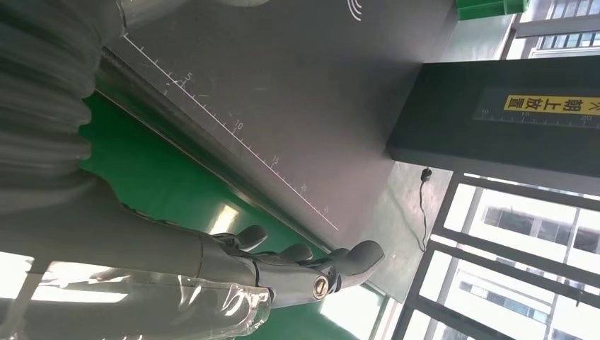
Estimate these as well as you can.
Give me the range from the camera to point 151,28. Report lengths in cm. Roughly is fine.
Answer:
17
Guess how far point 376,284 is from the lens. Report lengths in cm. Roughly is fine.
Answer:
54
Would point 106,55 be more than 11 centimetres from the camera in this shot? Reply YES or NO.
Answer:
YES
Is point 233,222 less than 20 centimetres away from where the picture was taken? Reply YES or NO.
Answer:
NO
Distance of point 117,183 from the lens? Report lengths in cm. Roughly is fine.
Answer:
23
